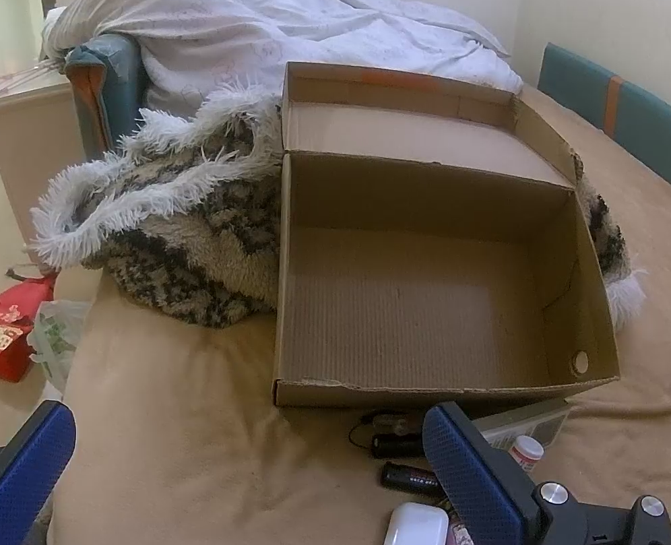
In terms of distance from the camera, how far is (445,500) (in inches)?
10.66

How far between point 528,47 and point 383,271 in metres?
1.853

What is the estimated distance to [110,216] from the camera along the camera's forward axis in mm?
350

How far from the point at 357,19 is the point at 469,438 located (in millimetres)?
1314

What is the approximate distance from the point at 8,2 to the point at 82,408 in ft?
12.077

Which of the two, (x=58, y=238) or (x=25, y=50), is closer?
(x=58, y=238)

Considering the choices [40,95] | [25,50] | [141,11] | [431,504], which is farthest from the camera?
[25,50]

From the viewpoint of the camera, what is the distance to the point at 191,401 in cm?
30.7

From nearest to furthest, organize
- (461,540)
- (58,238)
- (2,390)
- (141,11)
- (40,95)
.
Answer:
(461,540)
(58,238)
(141,11)
(40,95)
(2,390)

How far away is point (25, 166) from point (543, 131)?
39.29 inches

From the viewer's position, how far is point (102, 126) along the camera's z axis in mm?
496

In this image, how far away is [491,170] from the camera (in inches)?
13.43

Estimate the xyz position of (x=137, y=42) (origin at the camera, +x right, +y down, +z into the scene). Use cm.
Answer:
(-30.0, -37.8, 53.9)

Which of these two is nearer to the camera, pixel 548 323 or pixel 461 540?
pixel 461 540

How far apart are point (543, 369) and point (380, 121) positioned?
0.299 m

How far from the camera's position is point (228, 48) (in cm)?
55.2

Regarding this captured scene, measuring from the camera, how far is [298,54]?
595 mm

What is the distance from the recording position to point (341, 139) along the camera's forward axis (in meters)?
0.348

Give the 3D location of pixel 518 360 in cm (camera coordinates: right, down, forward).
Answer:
(18.3, 8.3, 37.6)

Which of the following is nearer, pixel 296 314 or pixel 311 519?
pixel 311 519

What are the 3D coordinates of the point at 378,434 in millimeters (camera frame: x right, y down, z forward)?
(37, 123, 303)

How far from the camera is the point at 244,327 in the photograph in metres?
0.374

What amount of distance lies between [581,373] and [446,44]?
4.140 feet
